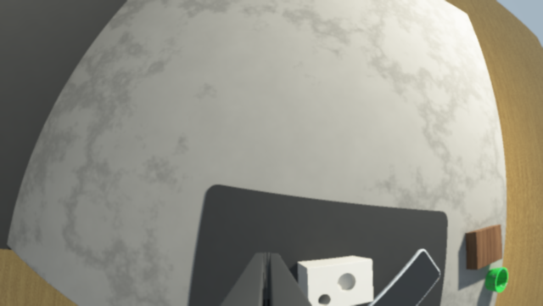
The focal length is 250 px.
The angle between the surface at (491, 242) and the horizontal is 0°.
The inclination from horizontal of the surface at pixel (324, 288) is 0°.
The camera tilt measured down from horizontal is 71°.
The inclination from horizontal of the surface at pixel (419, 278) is 0°.
